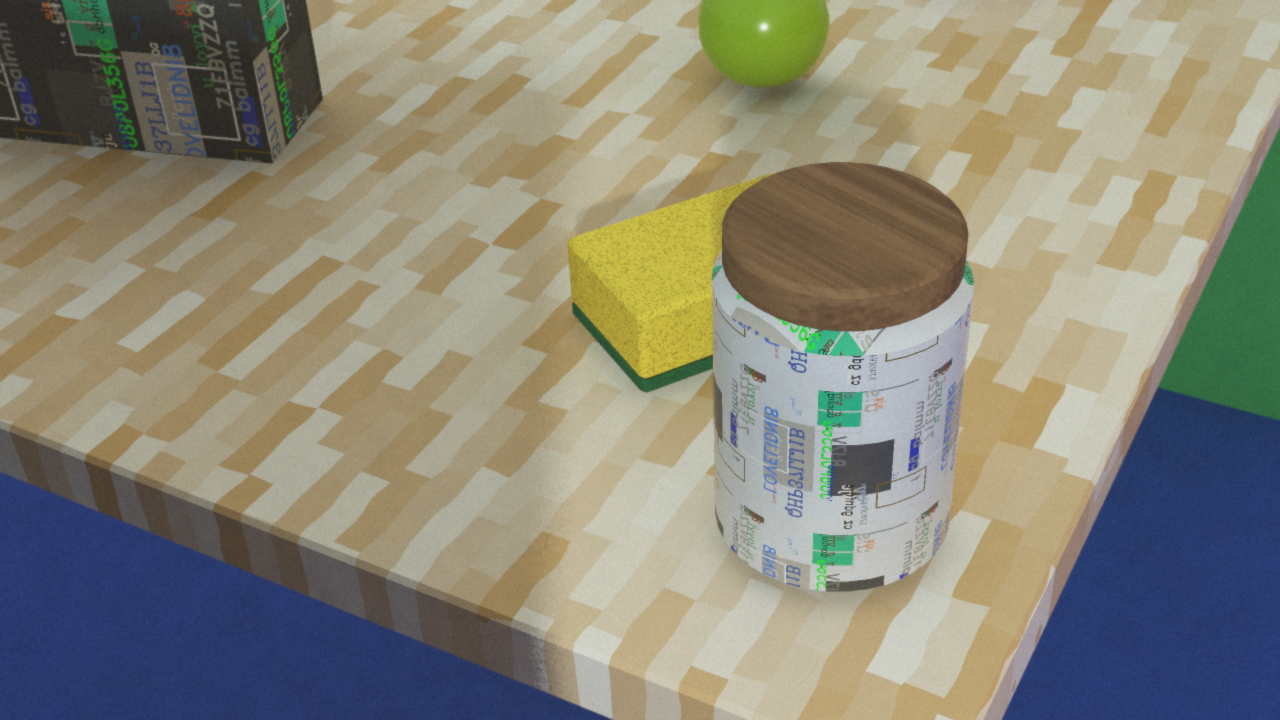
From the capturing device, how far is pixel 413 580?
55.8cm

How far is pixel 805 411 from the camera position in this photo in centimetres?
49.5

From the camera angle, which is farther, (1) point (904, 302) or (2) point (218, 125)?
(2) point (218, 125)

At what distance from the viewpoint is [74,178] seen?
77.4 cm

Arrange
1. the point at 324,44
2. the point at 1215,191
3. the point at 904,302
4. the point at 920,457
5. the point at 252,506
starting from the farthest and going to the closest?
the point at 324,44
the point at 1215,191
the point at 252,506
the point at 920,457
the point at 904,302

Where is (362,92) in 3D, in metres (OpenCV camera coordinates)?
(-0.139, -0.134, 0.830)

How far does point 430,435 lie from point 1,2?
318 millimetres

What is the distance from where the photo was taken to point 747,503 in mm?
533

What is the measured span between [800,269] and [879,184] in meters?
0.053

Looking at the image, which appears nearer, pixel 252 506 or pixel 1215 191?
pixel 252 506

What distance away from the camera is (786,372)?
1.604 feet

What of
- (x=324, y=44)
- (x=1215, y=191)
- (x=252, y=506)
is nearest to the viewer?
(x=252, y=506)

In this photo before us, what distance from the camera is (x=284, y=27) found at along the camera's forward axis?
2.533ft

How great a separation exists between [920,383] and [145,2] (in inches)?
16.69

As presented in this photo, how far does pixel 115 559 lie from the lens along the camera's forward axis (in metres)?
1.768

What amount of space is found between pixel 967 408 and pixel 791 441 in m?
0.137

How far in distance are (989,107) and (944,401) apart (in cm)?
32.6

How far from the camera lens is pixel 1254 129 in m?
0.769

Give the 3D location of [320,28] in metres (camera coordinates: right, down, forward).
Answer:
(-0.171, -0.177, 0.888)

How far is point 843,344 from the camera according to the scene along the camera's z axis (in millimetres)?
480

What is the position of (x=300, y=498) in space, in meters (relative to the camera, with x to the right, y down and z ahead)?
(-0.121, 0.049, 0.592)

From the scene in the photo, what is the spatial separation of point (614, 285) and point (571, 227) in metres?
0.106

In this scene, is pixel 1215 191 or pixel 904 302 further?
pixel 1215 191
